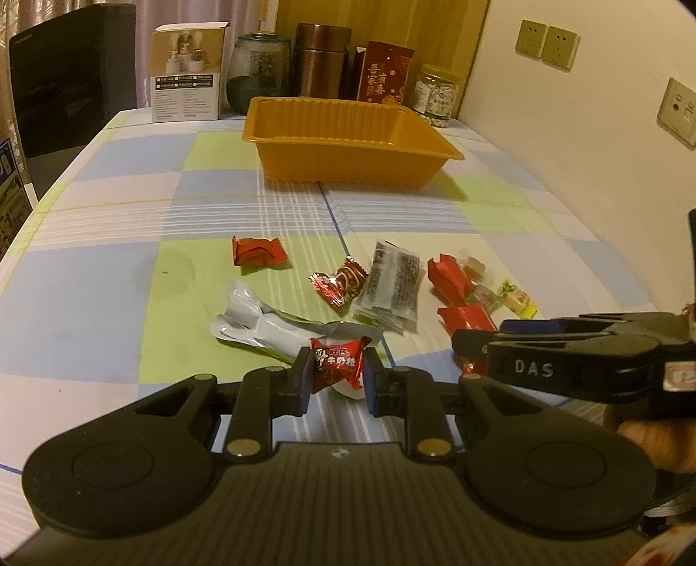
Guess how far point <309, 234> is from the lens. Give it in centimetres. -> The camera is 31.8 centimetres from point <309, 234>.
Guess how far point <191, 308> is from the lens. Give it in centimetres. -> The camera is 22.8 centimetres from point <191, 308>.
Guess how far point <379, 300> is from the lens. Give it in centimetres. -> The camera is 23.6 centimetres from point <379, 300>.
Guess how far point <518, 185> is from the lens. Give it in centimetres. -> The camera is 51.9 centimetres from point <518, 185>.
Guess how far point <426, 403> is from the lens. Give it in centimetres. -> The camera is 8.0 centimetres from point <426, 403>.
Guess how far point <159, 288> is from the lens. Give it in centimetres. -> The camera is 23.4 centimetres from point <159, 288>.
